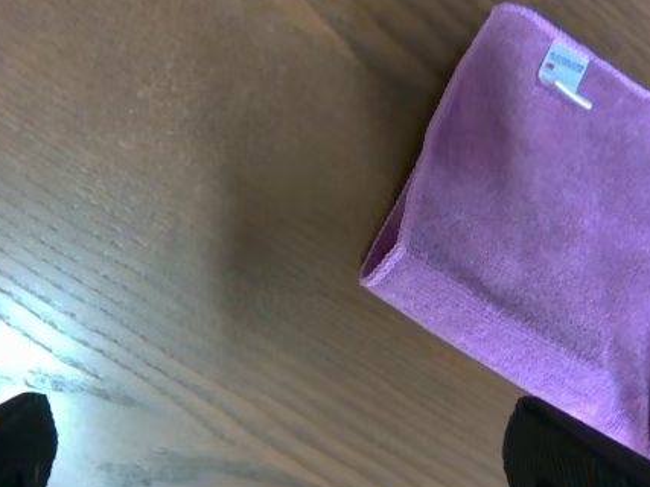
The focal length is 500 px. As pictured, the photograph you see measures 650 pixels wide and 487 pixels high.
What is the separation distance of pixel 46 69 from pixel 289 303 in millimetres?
144

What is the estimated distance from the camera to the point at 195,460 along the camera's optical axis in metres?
0.21

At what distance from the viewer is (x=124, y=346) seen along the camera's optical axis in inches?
8.07

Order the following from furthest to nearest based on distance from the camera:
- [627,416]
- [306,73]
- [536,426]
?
[627,416]
[306,73]
[536,426]

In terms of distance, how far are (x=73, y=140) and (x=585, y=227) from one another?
235 mm

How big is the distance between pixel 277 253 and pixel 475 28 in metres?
0.14

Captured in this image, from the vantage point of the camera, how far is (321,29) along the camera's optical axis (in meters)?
0.23

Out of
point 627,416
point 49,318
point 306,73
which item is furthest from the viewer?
point 627,416

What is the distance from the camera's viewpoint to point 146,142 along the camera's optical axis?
206 millimetres

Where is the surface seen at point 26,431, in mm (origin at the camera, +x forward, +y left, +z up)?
(85, 55, -34)

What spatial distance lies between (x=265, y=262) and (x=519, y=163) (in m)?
0.12

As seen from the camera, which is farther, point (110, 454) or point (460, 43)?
point (460, 43)

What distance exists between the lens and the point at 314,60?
0.738ft

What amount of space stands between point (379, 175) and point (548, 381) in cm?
12.0

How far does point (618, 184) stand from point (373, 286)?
0.13 m

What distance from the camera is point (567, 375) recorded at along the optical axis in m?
0.23

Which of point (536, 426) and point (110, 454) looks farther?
point (110, 454)

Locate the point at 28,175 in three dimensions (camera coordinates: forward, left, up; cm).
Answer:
(19.4, 12.4, 2.8)

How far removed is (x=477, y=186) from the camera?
0.729 ft

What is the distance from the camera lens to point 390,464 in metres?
0.24

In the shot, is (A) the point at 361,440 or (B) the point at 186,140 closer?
(B) the point at 186,140

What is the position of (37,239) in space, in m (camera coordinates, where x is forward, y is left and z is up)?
(0.195, 0.120, 0.002)

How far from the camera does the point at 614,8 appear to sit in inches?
10.46
